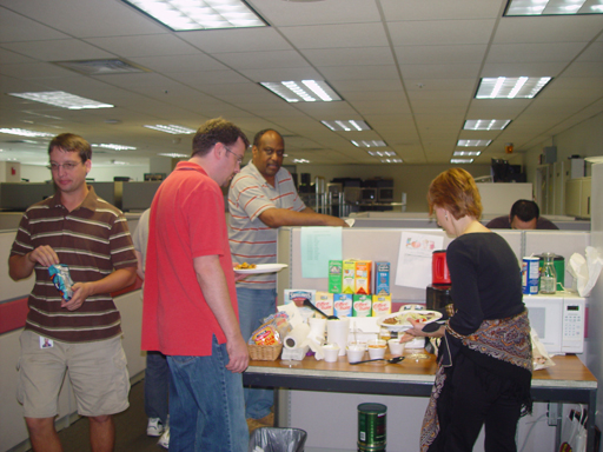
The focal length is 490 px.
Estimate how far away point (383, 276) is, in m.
2.328
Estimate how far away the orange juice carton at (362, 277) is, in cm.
229.9
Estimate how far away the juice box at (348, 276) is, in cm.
230.9
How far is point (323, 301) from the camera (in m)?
2.277
